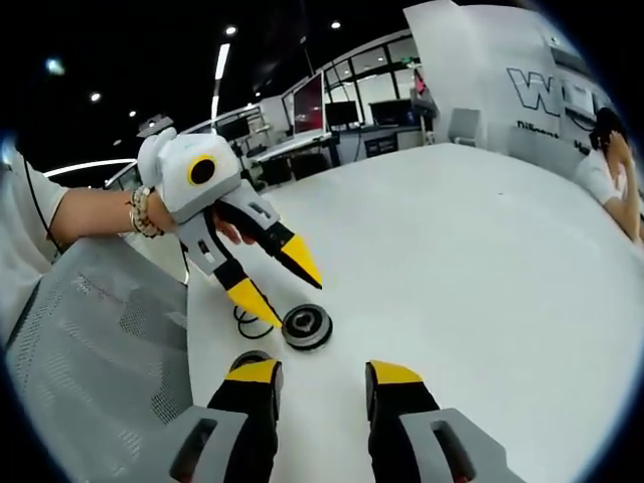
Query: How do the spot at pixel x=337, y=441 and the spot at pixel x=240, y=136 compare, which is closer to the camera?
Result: The spot at pixel x=337, y=441 is closer.
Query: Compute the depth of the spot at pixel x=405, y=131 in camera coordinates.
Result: The depth is 190 centimetres.
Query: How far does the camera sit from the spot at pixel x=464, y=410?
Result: Estimated at 9 centimetres.
